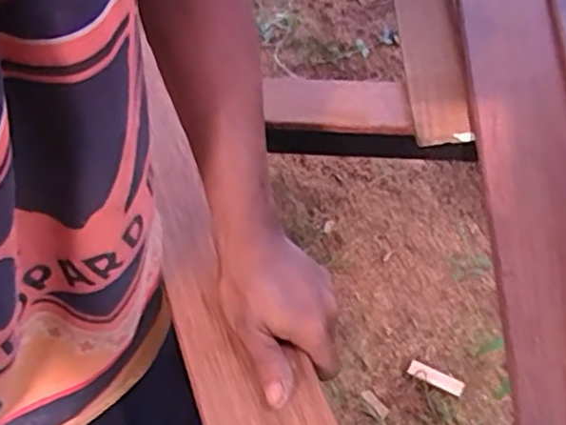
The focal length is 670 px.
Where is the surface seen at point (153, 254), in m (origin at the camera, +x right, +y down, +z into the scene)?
(-0.098, 0.032, 0.508)

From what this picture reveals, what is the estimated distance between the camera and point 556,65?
59.8cm

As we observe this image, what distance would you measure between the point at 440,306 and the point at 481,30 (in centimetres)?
80.9

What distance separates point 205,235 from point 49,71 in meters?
0.284

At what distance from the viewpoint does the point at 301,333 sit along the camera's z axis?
19.16 inches

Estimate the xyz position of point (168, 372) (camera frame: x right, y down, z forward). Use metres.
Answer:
(-0.193, 0.269, 1.131)

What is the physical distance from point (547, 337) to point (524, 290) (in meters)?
0.038

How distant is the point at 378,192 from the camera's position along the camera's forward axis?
1555mm

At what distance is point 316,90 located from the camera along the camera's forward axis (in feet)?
2.243

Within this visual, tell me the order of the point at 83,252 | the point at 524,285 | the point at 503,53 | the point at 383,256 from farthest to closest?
1. the point at 383,256
2. the point at 503,53
3. the point at 524,285
4. the point at 83,252

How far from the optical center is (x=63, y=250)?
1.380 feet

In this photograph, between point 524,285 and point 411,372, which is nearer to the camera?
point 524,285

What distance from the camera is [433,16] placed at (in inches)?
28.72

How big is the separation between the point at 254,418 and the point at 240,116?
219 mm

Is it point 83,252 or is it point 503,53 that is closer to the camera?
point 83,252

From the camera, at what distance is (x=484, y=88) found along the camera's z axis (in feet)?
1.965

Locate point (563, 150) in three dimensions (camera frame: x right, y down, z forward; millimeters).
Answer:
(232, -52, 546)

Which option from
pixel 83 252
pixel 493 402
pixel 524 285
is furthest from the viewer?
pixel 493 402

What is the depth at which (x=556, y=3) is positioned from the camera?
62.8cm

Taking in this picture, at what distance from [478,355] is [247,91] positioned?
951 mm

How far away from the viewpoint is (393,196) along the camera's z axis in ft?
5.076

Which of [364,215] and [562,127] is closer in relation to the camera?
[562,127]

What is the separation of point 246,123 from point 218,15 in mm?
79
